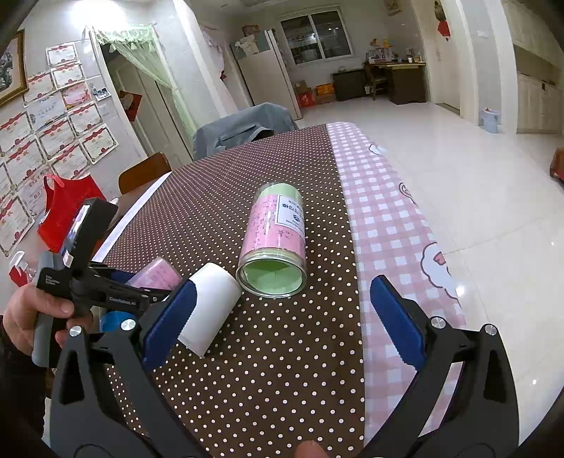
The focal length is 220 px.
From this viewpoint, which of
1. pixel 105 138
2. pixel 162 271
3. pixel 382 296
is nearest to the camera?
pixel 382 296

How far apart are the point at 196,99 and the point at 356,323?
8.172ft

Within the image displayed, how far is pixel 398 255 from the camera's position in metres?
0.213

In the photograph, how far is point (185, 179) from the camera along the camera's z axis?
639 mm

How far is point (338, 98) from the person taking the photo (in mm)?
3901

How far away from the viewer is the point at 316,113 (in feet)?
11.665

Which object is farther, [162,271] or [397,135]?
[397,135]

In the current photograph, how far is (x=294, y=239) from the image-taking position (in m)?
0.210

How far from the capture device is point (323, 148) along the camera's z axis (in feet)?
1.578

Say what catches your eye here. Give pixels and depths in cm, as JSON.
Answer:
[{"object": "pink checked cloth", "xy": [384, 226], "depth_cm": 25.1}, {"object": "pink cup", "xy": [157, 275], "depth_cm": 22.6}]

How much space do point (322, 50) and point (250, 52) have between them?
5.967ft

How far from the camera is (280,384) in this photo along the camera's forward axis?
14.8 cm

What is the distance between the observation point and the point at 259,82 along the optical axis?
3.160 meters

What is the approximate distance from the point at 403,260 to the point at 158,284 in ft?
0.917

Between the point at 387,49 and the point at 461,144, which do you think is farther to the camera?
the point at 387,49

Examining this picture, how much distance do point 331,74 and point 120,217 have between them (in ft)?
15.804

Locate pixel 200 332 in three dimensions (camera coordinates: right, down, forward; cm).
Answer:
(-7.3, 10.1, 16.3)

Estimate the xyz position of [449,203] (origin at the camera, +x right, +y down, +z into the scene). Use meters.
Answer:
(1.085, -0.094, 1.109)
